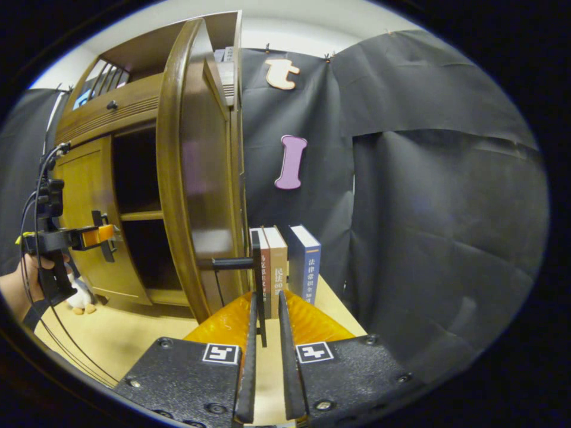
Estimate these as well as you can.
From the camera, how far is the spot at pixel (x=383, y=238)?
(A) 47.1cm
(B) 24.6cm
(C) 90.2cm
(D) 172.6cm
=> (C) 90.2cm
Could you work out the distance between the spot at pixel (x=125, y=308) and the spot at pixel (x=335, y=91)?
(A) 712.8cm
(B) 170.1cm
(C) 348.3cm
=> (B) 170.1cm
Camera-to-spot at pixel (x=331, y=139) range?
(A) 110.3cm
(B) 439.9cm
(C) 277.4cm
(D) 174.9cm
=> (A) 110.3cm
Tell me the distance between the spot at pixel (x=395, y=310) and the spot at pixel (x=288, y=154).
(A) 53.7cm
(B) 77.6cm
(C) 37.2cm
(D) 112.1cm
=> (D) 112.1cm
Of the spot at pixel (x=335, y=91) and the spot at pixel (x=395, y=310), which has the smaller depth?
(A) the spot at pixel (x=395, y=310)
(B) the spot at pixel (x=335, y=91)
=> (A) the spot at pixel (x=395, y=310)
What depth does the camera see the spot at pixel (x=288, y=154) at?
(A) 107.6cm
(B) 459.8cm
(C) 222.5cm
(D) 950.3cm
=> (A) 107.6cm
